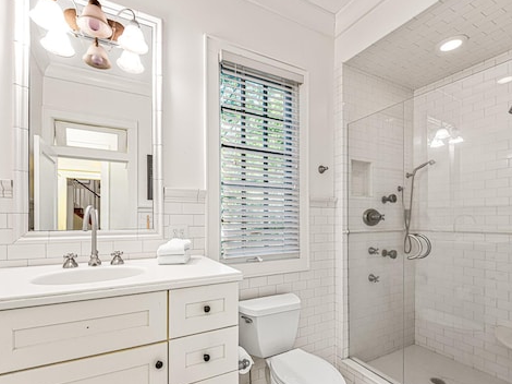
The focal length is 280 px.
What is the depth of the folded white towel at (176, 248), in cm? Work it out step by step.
Opposite edges: (157, 249), (192, 246)
Actual span ≈ 16.7 cm
Apparent span = √((192 − 157)² + (249 − 246)²) = 35 px
Distance = focal length × actual span / apparent span = 280 × 16.7 / 35 = 133.6 cm
